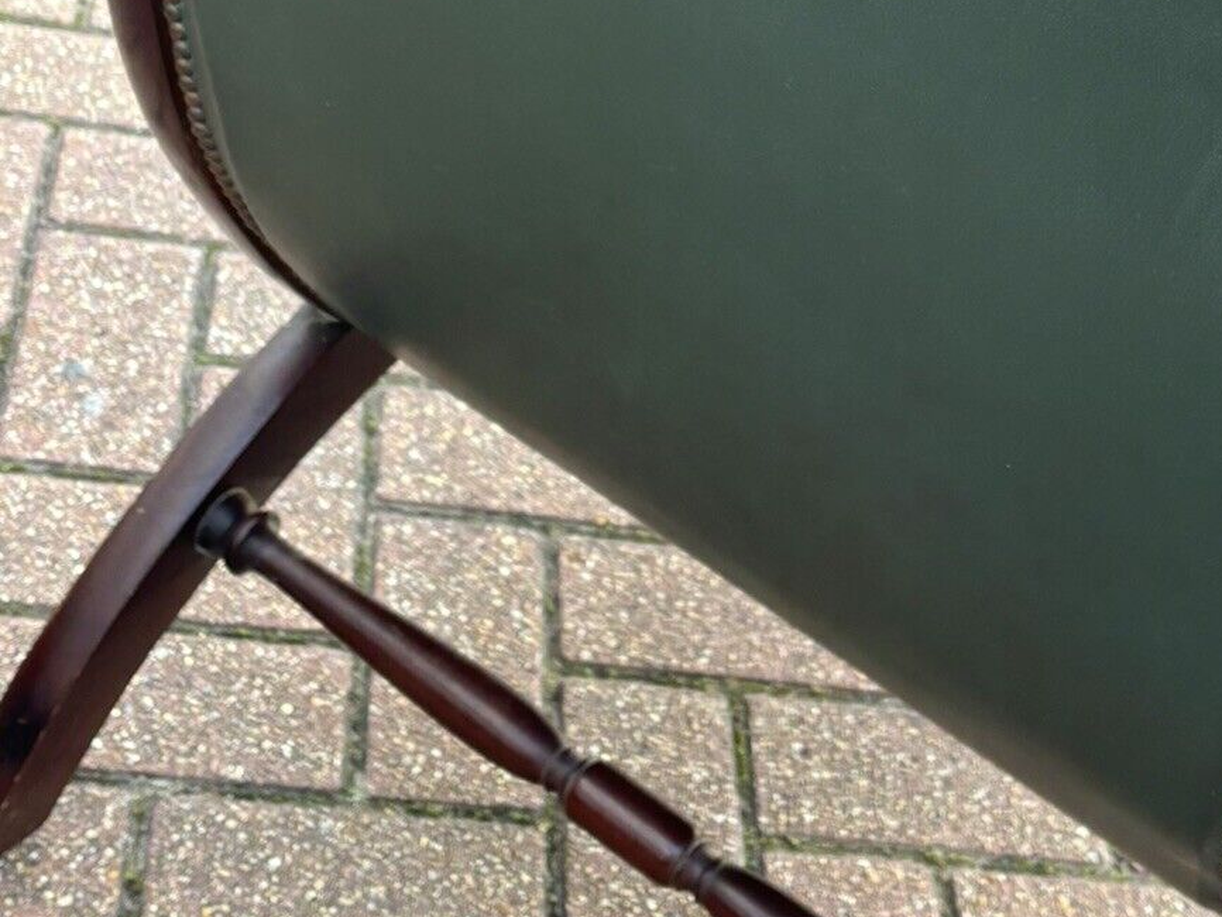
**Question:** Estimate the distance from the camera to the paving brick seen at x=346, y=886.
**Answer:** 1.90 m

